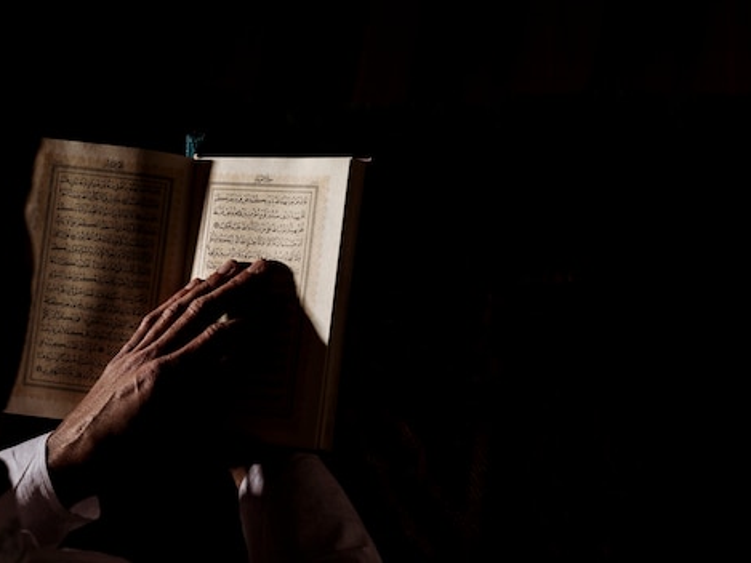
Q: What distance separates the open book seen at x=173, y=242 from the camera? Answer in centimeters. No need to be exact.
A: 66
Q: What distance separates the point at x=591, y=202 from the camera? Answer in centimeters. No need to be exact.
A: 65
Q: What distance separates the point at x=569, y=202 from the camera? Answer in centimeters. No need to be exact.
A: 65
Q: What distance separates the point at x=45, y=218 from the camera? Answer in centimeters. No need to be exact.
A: 67
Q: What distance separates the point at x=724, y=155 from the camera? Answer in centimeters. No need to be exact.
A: 62
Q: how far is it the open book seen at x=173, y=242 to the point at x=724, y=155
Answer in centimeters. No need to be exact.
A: 44
